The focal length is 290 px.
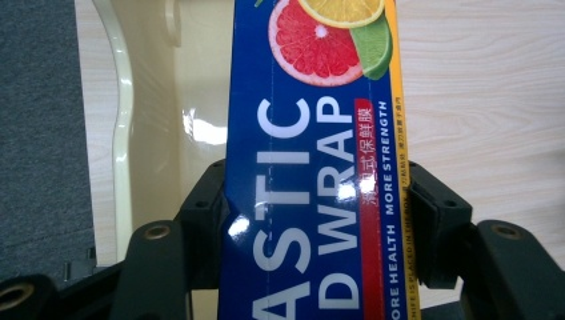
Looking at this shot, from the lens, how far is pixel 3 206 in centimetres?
88.1

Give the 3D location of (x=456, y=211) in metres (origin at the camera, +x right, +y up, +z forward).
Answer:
(0.043, -0.013, 0.072)

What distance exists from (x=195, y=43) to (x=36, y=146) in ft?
2.907

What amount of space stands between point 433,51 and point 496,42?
0.364ft

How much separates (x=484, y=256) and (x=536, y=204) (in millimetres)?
506

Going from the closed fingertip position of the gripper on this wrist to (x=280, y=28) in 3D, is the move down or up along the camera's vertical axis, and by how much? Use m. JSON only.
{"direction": "up", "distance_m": 0.050}

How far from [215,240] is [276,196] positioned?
20 millimetres

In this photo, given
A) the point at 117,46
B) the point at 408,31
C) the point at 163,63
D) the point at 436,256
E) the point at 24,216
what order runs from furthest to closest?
the point at 24,216
the point at 408,31
the point at 163,63
the point at 117,46
the point at 436,256

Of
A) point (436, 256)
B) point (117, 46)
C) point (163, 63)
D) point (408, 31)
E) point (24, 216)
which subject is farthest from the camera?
point (24, 216)

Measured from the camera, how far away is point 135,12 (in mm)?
226

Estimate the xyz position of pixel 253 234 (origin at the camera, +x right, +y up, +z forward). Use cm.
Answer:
(-0.8, -2.0, 8.0)

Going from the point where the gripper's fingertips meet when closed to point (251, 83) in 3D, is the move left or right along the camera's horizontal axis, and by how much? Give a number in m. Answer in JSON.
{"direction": "left", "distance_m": 0.019}

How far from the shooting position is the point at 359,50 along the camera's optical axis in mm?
93

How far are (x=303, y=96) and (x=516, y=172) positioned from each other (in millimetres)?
485

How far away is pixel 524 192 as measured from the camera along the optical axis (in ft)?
1.411

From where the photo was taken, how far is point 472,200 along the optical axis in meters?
0.412

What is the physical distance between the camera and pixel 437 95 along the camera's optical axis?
1.341 ft

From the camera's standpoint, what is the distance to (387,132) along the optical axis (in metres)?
0.088

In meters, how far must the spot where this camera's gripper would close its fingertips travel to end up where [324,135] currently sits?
0.031

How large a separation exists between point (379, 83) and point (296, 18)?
0.034 m

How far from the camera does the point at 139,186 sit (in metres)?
0.197

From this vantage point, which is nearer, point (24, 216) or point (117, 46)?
point (117, 46)

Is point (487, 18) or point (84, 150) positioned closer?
point (487, 18)

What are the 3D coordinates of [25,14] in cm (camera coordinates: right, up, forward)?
(-81.6, 46.5, 91.6)

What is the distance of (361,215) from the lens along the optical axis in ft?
0.268

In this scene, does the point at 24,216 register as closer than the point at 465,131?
No

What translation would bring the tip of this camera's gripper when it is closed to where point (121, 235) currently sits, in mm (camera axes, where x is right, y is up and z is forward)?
(-109, -39, 64)
